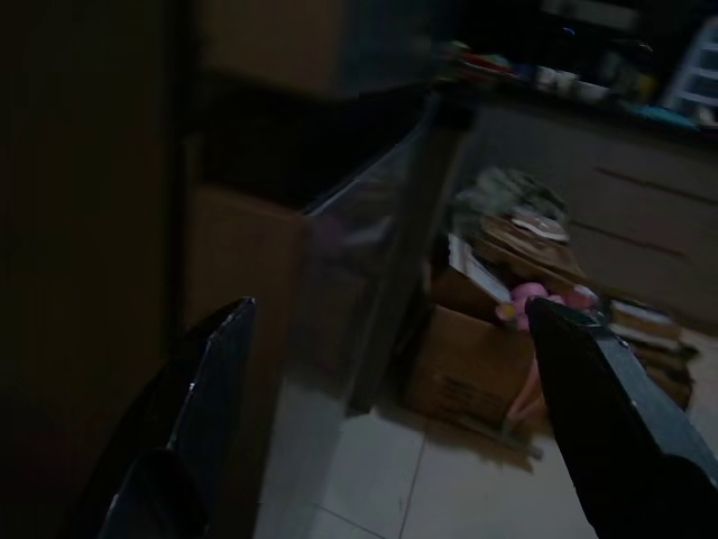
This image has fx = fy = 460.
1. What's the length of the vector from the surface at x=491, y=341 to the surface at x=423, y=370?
Straight line: 17.8 cm.
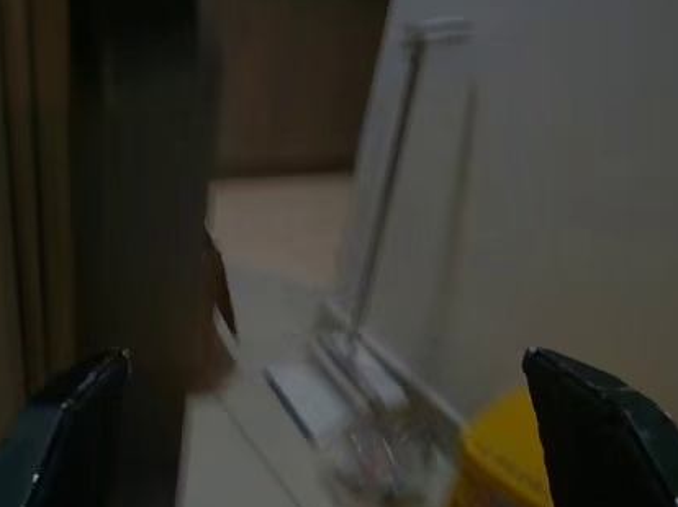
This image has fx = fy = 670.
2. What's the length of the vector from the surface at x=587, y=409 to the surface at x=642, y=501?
Straight line: 1.5 cm.
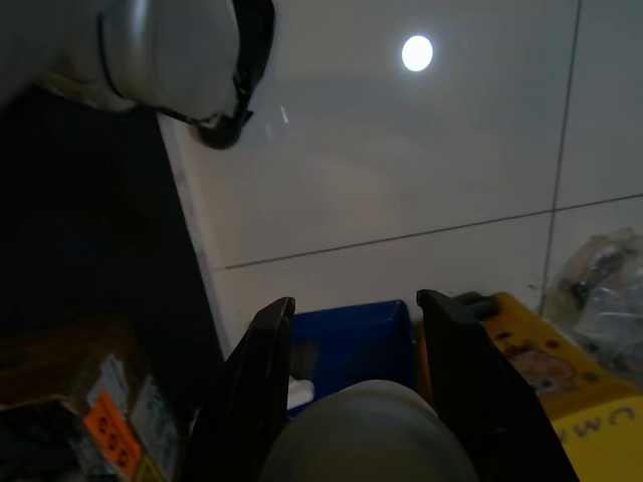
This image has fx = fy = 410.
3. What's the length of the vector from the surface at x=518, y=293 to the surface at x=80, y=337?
Straight line: 64.3 cm.
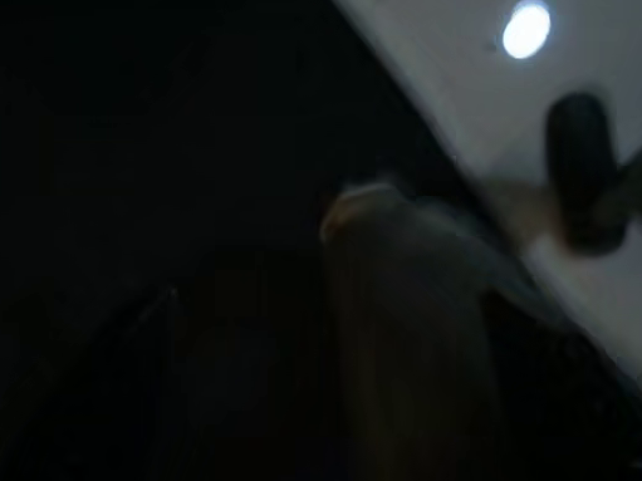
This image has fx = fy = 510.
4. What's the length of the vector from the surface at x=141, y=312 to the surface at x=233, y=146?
Straight line: 47.6 cm.
